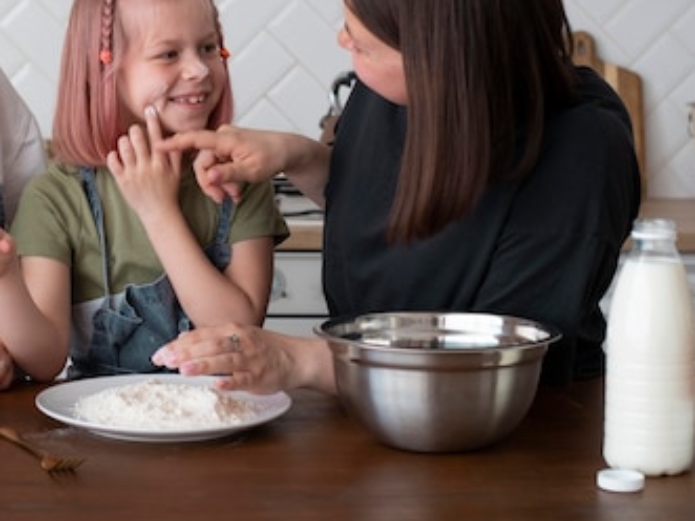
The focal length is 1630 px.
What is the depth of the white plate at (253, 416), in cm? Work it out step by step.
Edges: (35, 406), (291, 406)
Physical size ≈ 25.4 cm
Size in pixels = 291 - 35 = 256 px
Depth = focal length * physical size / size in pixels = 1630 * 25.4 / 256 = 161.7 cm
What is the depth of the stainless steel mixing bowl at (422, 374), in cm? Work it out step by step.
Edges: (319, 335), (555, 337)
Physical size ≈ 21.3 cm
Size in pixels = sqrt((555 - 319)^2 + (337 - 335)^2) = 236 px
Depth = focal length * physical size / size in pixels = 1630 * 21.3 / 236 = 147.1 cm
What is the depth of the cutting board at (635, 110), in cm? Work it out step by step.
Edges: (572, 36), (647, 185)
Physical size ≈ 36.3 cm
Size in pixels = sqrt((647 - 572)^2 + (185 - 36)^2) = 167 px
Depth = focal length * physical size / size in pixels = 1630 * 36.3 / 167 = 354.3 cm
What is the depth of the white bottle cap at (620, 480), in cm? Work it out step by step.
Edges: (595, 479), (645, 482)
Physical size ≈ 4.2 cm
Size in pixels = sqrt((645 - 595)^2 + (482 - 479)^2) = 50 px
Depth = focal length * physical size / size in pixels = 1630 * 4.2 / 50 = 136.9 cm
